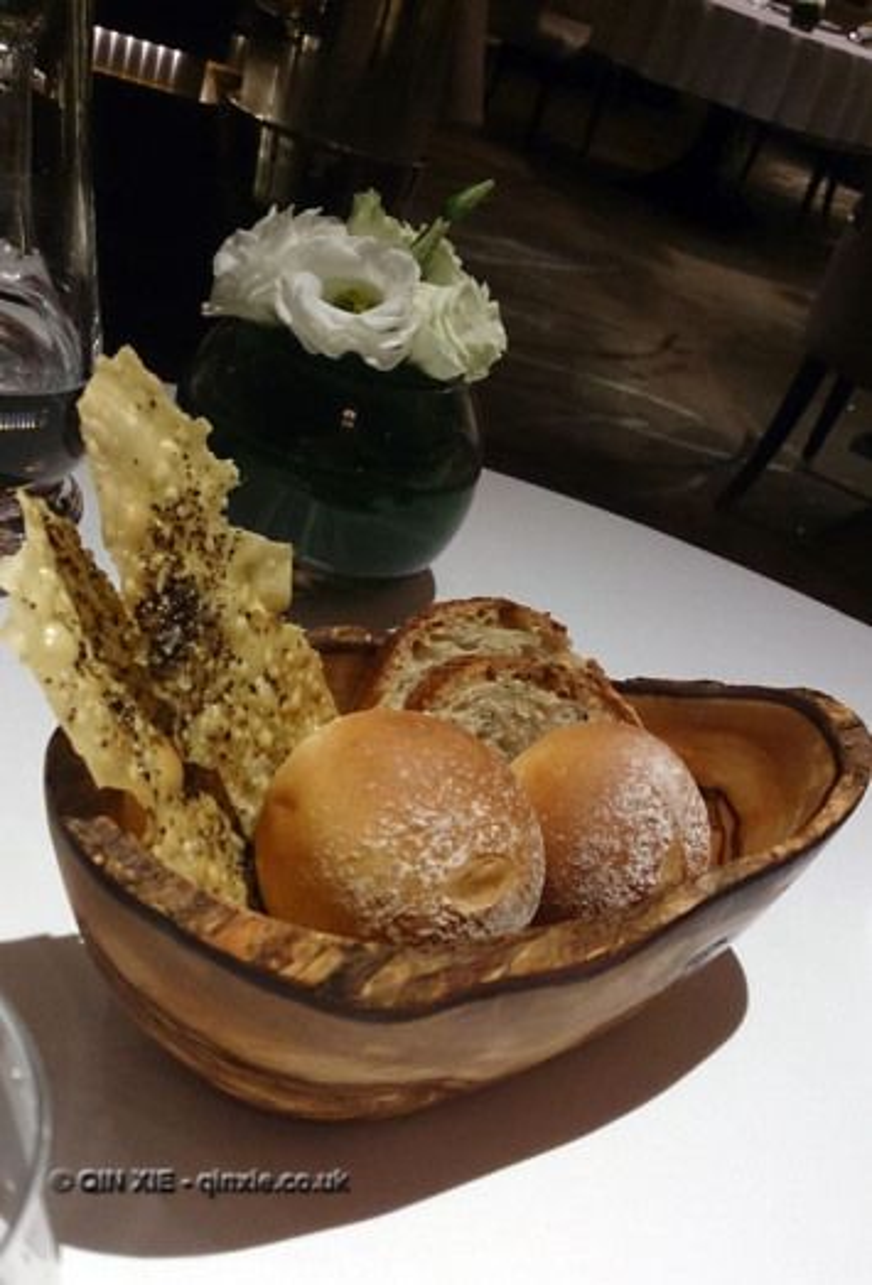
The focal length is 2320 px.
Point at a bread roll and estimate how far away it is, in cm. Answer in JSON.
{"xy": [399, 834], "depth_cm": 53.4}
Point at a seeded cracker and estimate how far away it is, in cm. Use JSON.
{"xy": [197, 585], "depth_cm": 58.1}
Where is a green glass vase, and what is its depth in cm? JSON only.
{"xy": [337, 450], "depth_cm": 75.5}
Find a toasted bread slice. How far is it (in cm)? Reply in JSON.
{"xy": [519, 696], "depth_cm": 63.5}
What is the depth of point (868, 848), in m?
0.730
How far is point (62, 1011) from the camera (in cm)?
56.9
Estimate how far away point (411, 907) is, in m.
0.529
